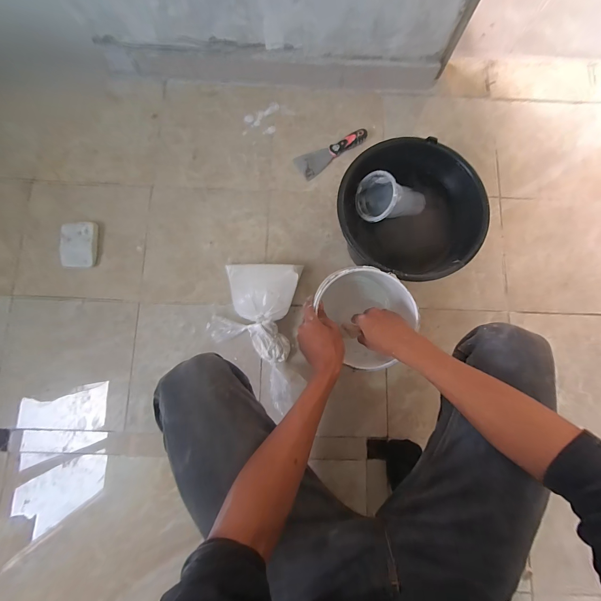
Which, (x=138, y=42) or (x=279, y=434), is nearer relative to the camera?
(x=279, y=434)

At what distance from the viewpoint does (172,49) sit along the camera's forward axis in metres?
0.679

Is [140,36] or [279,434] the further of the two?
[140,36]

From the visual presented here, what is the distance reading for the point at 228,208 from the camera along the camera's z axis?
712mm

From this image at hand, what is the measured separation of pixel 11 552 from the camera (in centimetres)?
64.4

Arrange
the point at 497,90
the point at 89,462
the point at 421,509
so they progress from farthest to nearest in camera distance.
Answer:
the point at 497,90 → the point at 89,462 → the point at 421,509

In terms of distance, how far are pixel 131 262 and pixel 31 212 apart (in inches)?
10.31

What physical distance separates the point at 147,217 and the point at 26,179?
287 mm

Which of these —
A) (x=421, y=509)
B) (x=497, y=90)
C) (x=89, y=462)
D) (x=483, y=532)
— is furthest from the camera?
(x=497, y=90)

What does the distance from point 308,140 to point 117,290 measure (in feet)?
1.989

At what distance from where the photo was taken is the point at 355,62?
70.2 cm

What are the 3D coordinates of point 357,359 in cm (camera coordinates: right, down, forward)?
(11.0, 11.5, 54.7)

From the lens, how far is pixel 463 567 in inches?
14.11

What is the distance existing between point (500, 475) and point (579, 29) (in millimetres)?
1280

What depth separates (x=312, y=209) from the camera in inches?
28.57

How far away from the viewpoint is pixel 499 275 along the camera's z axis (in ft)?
2.225

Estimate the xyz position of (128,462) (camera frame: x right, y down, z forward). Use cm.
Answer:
(-37.3, 35.2, 62.3)

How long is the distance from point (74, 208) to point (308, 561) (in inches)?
33.37

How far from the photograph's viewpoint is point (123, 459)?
0.627 meters

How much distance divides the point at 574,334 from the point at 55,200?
4.191 ft

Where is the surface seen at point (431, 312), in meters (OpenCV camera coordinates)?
(0.320, 0.029, 0.688)

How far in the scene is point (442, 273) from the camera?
499 millimetres

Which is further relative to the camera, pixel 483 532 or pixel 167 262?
pixel 167 262
